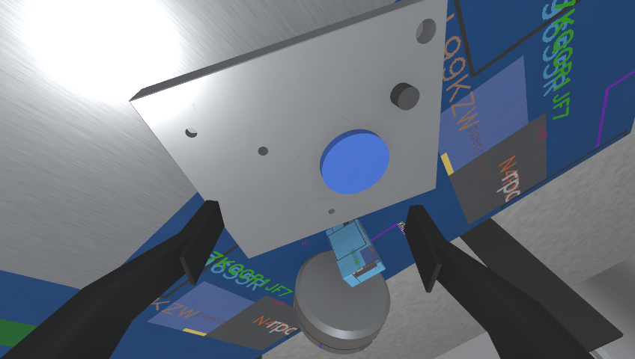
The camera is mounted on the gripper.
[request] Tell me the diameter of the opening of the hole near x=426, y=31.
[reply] About 1.2 cm.
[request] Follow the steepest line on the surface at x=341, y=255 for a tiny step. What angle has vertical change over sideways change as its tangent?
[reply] About 90°.
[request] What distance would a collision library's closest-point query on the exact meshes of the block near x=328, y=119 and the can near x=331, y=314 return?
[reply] About 4.1 cm.
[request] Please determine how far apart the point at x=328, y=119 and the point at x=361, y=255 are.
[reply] About 11.6 cm.
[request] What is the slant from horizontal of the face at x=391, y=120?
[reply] About 0°.
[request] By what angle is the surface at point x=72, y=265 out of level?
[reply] About 0°.
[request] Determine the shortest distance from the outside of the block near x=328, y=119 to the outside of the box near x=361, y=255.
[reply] About 1.9 cm.
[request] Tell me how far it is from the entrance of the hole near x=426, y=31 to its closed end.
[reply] About 1.2 cm.
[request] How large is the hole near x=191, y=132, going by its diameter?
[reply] About 0.6 cm.
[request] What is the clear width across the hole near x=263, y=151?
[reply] About 0.6 cm.
